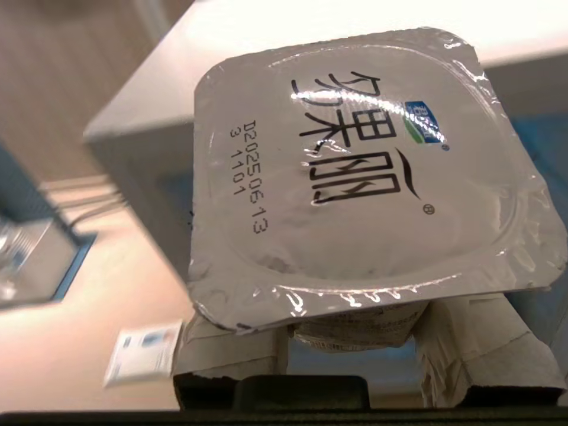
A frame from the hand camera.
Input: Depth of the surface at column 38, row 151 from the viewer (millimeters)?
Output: I'd estimate 1079mm.
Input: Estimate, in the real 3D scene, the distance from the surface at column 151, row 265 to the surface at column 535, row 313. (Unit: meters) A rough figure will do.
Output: I'd say 0.71m.
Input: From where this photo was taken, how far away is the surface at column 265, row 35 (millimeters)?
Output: Approximately 335mm.
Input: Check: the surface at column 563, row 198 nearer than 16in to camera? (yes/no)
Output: Yes.
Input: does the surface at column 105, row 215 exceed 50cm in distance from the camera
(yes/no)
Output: Yes.
